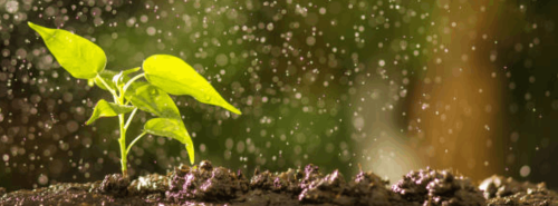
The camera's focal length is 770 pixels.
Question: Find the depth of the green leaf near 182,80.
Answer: 387 millimeters.

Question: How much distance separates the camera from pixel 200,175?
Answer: 393 millimeters.

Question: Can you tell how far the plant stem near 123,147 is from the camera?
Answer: 413 millimeters.

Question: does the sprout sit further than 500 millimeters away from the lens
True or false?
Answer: False.

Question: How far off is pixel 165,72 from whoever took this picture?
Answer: 387 millimeters.

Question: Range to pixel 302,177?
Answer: 391 millimeters.

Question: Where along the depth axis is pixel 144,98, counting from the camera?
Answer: 403 millimeters.

